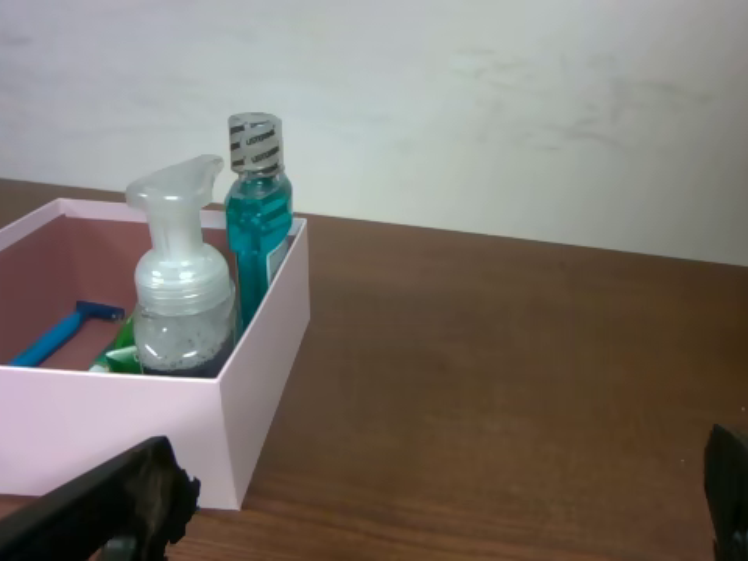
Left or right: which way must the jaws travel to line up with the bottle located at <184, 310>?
left
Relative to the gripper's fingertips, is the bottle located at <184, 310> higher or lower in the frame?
higher
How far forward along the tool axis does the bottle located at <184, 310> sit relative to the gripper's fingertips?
13.3 centimetres
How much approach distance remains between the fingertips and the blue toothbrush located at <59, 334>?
24.7 centimetres
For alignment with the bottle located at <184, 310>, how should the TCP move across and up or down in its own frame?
11.0 centimetres left, 3.9 centimetres down
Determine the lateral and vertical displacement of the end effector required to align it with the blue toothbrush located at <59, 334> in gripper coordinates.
26.9 centimetres left, 12.0 centimetres down
